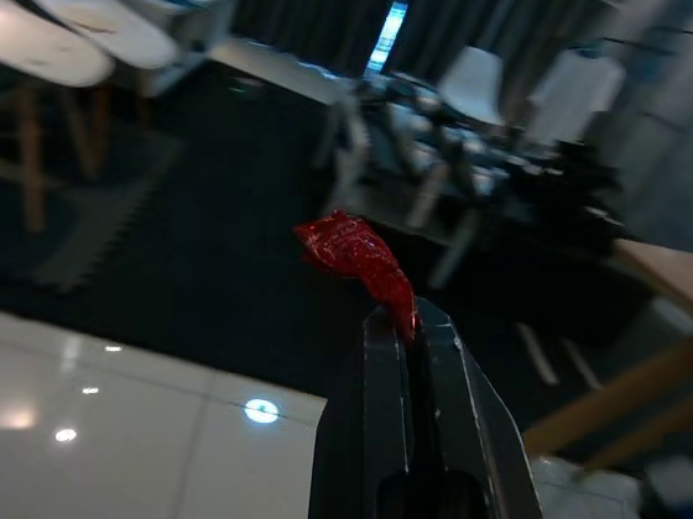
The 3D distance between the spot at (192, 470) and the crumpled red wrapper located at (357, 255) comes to 104.3 cm.
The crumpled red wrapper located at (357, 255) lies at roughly 10.0 cm from the camera.
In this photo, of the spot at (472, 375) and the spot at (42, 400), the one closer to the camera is the spot at (472, 375).
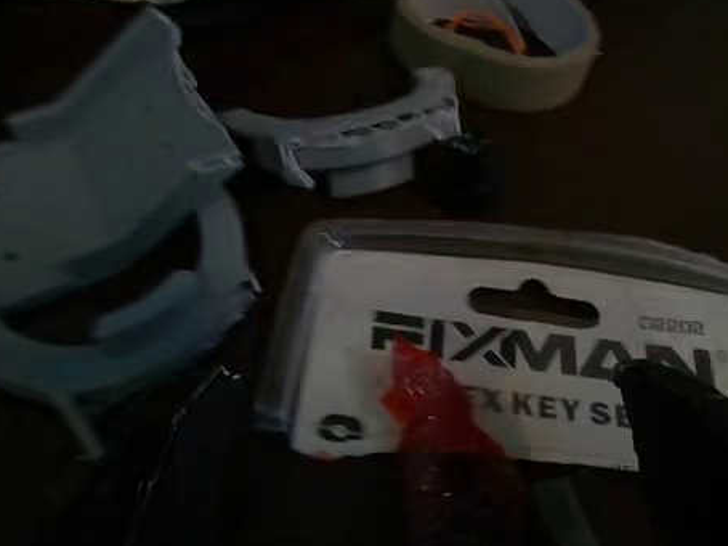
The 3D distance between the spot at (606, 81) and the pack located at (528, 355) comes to 10.2 cm.
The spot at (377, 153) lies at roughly 15.7 cm from the camera.
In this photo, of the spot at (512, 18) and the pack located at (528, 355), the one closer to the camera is the pack located at (528, 355).
